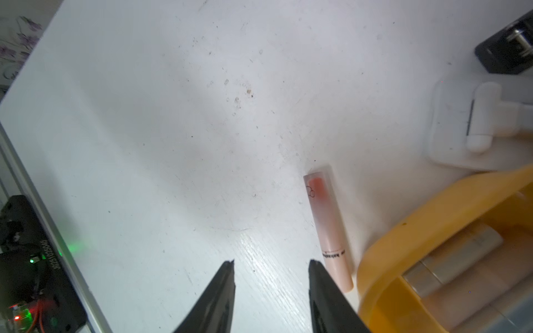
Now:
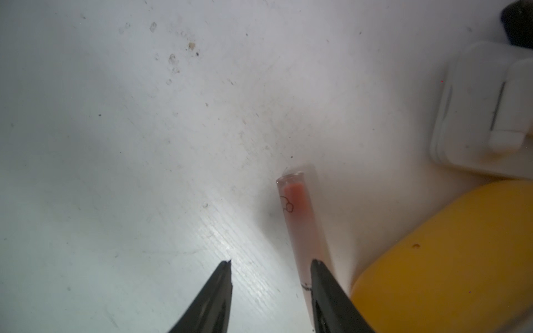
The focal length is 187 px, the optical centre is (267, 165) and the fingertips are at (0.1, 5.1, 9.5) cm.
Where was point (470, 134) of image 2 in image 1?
[452, 139]
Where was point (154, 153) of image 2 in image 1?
[223, 159]
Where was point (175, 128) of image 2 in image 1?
[236, 143]
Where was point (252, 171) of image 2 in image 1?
[286, 171]
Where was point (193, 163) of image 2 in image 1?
[247, 166]
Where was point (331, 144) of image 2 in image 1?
[343, 151]
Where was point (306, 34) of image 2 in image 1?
[323, 77]
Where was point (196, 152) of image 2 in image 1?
[249, 158]
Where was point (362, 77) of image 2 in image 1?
[366, 102]
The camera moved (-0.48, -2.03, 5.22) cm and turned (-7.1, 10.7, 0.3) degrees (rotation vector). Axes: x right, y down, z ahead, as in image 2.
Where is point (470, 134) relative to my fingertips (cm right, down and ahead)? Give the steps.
Match in image 1: (452, 139)
Lens distortion: small
Corrected for the turn = (452, 139) rotated by (7.1, -10.7, -0.3) degrees = (396, 120)
Shift in x = 396 - 470 = -74 px
Pixels from centre = 396 - 267 = 129 px
Depth = (focal length · move right - pixels from centre · move ahead) / shift = (187 · (-0.48) - 129 · 5.22) / (-74) = (-89.76 - 673.38) / (-74) = -763.14 / (-74) = 10.3 cm
Right of the camera = (x - centre x) · depth / focal length = (470 - 267) · 10.3 / 187 = 11.2 cm
Down from the camera = (y - centre y) · depth / focal length = (134 - 165) · 10.3 / 187 = -1.7 cm
From the fingertips = (right, down, depth) - fingertips = (11.2, -1.7, 10.3) - (0.1, 5.1, 9.5) = (11.1, -6.8, 0.8) cm
Is that point where the fingertips would close? no
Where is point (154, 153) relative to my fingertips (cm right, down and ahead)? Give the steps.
Match in image 1: (223, 159)
Lens distortion: small
Corrected for the turn = (223, 159) rotated by (7.1, -10.7, -0.3) degrees = (183, 135)
Shift in x = 183 - 154 = 29 px
Pixels from centre = 183 - 267 = -84 px
Depth = (focal length · move right - pixels from centre · move ahead) / shift = (187 · (-0.48) - (-84) · 5.22) / 29 = (-89.76 - (-438.48)) / 29 = 348.72 / 29 = 12.0 cm
Right of the camera = (x - centre x) · depth / focal length = (154 - 267) · 12.0 / 187 = -7.3 cm
Down from the camera = (y - centre y) · depth / focal length = (153 - 165) · 12.0 / 187 = -0.8 cm
From the fingertips = (right, down, depth) - fingertips = (-7.3, -0.8, 12.0) - (0.1, 5.1, 9.5) = (-7.4, -5.9, 2.5) cm
Is that point where the fingertips would close? no
